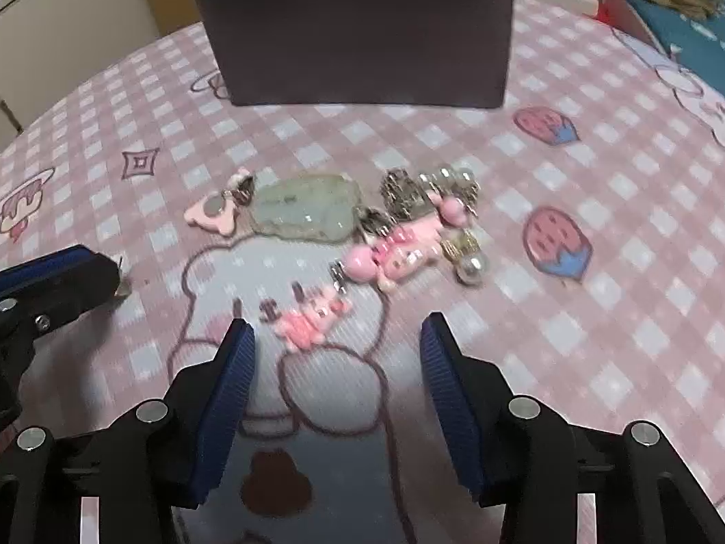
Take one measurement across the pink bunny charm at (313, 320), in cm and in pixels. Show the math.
Actual span ≈ 2.4 cm
Opposite edges: (285, 339), (346, 299)
Span in the image = √((346 - 285)² + (339 - 299)²) = 73 px
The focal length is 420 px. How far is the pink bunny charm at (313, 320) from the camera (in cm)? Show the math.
Distance from the camera = focal length · actual span / span in the image = 420 · 2.4 / 73 = 13.8 cm
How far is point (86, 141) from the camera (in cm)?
22.9
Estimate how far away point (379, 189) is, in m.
0.168
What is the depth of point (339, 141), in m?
0.189
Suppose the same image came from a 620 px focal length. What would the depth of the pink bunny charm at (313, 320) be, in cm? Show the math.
Distance from the camera = focal length · actual span / span in the image = 620 · 2.4 / 73 = 20.4 cm
